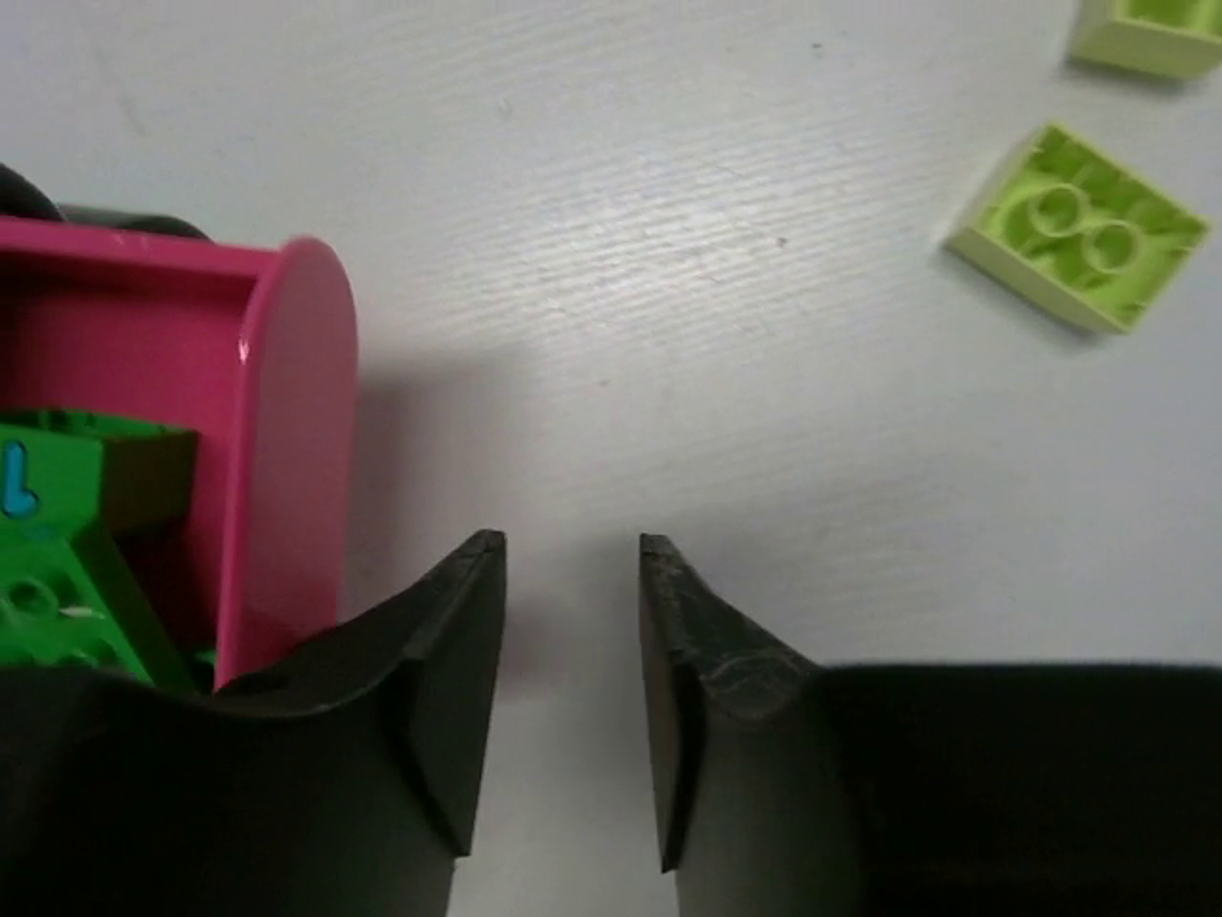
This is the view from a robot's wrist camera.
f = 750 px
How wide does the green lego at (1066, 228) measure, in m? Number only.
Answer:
0.049
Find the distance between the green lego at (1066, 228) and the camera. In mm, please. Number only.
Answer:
187
